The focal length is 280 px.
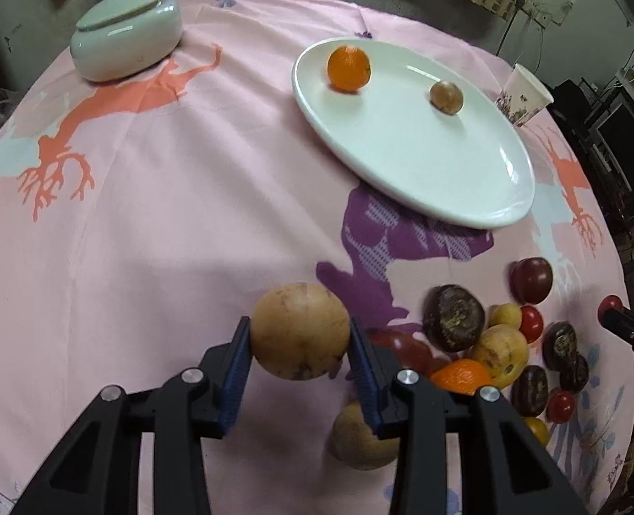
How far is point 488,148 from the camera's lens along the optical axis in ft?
0.839

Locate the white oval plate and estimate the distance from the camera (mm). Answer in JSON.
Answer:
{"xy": [414, 167], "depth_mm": 215}

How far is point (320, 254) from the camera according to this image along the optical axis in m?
0.171

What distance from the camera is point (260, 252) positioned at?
0.542 feet

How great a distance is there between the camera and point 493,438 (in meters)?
0.049

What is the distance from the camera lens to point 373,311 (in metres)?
0.165

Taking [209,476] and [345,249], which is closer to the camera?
[209,476]

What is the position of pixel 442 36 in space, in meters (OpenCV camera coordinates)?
(0.257, -0.429, 0.385)

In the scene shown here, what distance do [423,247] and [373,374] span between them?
129mm

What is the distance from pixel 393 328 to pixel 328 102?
192 millimetres

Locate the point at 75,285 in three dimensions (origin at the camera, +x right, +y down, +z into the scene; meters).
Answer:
(-0.150, 0.019, 0.128)

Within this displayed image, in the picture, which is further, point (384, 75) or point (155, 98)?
point (384, 75)

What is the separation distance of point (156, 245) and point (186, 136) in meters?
0.092

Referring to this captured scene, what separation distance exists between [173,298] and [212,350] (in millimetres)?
70

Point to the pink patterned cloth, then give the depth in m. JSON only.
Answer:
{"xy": [162, 236], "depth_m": 0.155}

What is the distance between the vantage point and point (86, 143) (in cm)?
16.5

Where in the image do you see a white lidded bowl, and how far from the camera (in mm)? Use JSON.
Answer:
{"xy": [125, 43], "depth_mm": 168}

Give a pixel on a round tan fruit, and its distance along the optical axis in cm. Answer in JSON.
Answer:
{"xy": [300, 341], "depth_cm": 9.9}

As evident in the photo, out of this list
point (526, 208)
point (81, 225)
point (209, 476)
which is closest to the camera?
point (209, 476)

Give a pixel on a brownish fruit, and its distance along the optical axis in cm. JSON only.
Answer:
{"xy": [447, 97], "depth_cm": 24.5}

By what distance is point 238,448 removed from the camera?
122 millimetres

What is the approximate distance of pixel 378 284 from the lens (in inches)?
6.77
